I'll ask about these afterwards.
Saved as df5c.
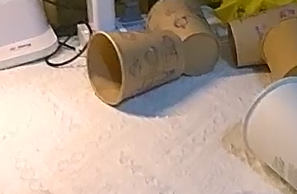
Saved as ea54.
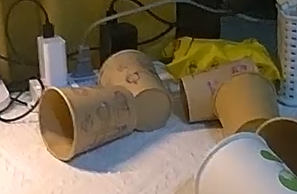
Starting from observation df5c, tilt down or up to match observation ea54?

Up.

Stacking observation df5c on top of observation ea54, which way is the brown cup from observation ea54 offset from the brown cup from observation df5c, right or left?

Left.

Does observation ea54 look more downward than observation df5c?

No.

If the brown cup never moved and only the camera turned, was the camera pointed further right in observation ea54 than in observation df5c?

Yes.

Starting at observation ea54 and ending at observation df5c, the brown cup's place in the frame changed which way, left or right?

Right.

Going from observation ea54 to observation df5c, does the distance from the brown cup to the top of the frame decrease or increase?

Decrease.

